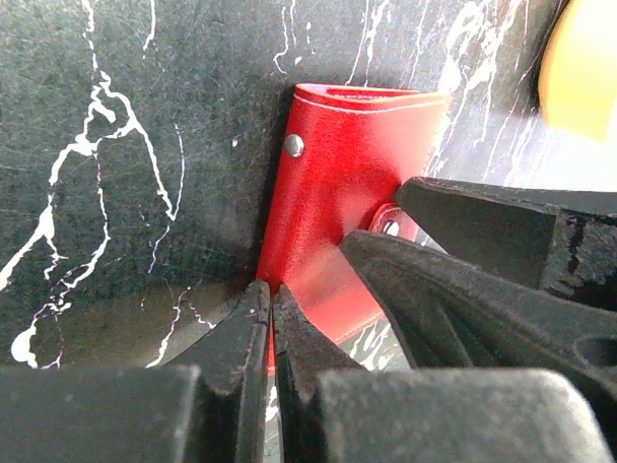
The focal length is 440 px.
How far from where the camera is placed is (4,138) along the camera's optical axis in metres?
0.08

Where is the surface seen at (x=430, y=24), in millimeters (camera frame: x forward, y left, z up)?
(163, -44, 75)

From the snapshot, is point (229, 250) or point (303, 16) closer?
point (303, 16)

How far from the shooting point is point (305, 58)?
0.12 meters

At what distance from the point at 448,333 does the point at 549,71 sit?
19.2 cm

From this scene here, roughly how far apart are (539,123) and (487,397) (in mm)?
324

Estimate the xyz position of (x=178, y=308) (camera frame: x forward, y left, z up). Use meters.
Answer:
(0.133, 0.040, -0.024)

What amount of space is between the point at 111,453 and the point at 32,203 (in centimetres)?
7.6

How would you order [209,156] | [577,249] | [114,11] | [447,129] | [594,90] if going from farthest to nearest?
[594,90] → [447,129] → [577,249] → [209,156] → [114,11]

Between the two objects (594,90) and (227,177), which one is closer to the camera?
(227,177)

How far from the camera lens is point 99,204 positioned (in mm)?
98

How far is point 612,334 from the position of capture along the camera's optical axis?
3.79 inches

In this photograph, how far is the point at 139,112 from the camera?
96mm

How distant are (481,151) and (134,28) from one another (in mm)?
216

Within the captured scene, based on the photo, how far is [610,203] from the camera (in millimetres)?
131

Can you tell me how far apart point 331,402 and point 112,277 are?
93 mm

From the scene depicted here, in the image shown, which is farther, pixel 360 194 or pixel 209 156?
pixel 360 194

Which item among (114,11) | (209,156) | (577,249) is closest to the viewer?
(114,11)

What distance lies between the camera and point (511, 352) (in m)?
0.11

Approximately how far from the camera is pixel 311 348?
0.09 m

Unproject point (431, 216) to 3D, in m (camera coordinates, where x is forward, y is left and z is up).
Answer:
(0.167, -0.045, 0.005)

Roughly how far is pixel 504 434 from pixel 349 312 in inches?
6.22

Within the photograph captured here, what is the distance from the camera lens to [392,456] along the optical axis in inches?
1.17
